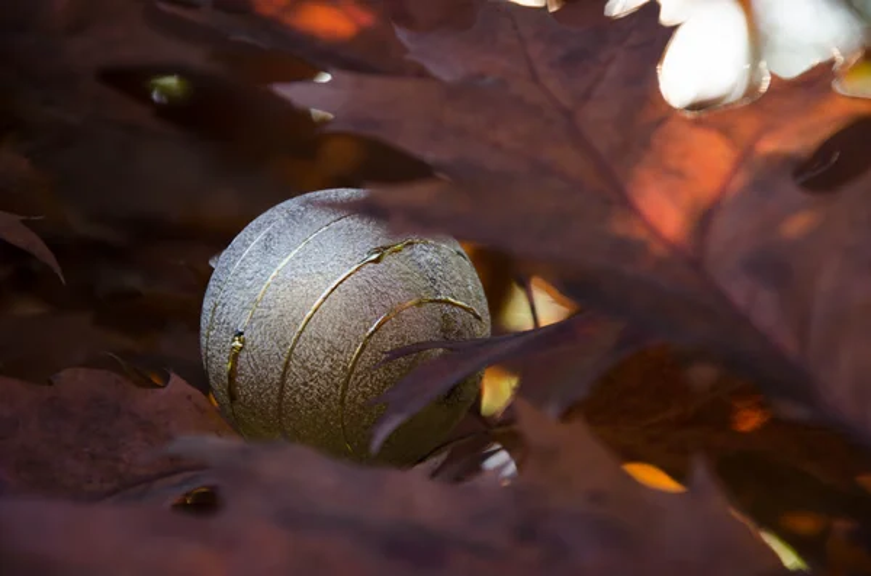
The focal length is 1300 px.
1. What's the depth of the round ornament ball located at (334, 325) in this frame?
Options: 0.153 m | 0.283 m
0.283 m
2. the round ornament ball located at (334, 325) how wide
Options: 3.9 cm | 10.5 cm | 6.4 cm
6.4 cm
